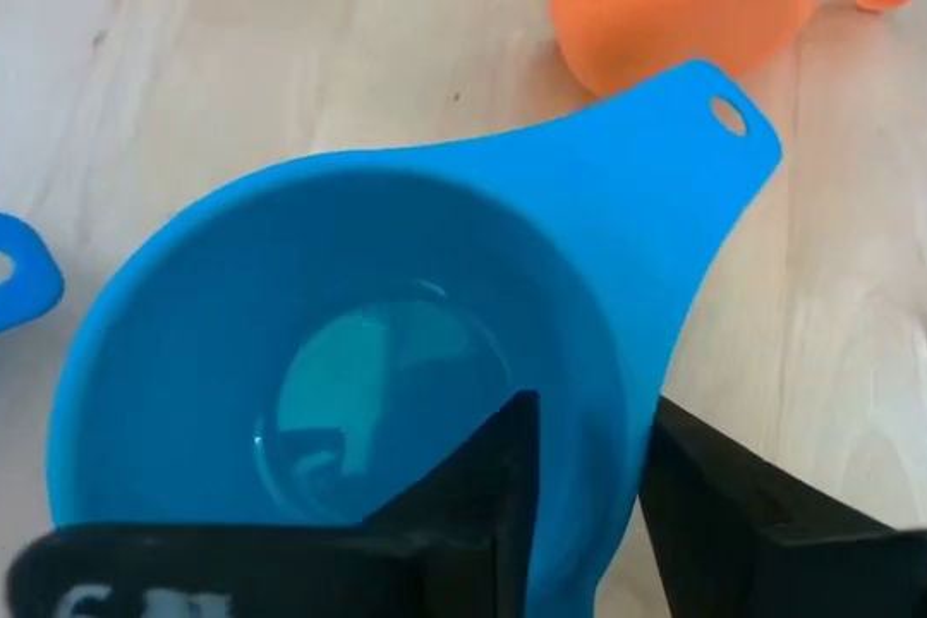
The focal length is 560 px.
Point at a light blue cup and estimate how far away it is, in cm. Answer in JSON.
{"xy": [383, 285], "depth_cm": 13.0}
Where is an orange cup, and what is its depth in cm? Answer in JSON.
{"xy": [627, 40], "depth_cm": 13.9}
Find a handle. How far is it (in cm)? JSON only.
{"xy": [21, 299], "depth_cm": 11.7}
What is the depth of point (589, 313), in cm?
9.8
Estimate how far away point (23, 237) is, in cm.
12.1
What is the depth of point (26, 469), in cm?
12.5
